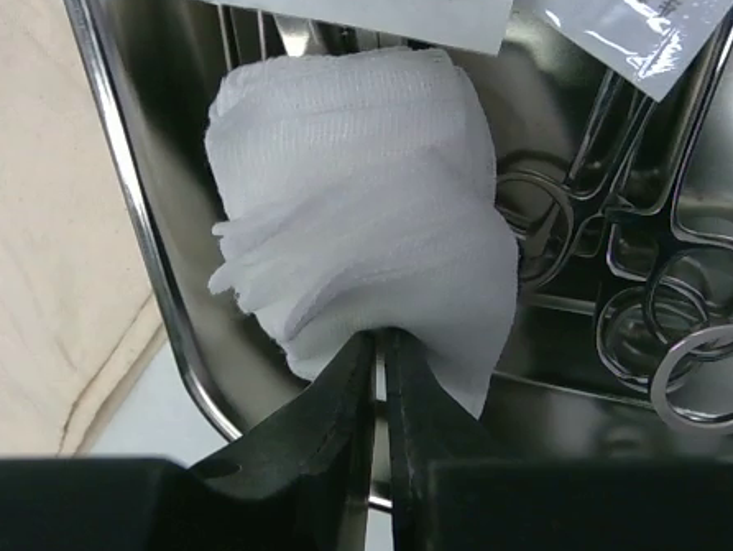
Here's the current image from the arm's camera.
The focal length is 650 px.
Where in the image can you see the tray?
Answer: (152, 143)
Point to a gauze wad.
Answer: (360, 206)
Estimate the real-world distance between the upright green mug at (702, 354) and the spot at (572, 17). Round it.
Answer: not in frame
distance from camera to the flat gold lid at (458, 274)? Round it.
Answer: not found
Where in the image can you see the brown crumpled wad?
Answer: not in the image
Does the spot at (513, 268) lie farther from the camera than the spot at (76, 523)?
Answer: yes
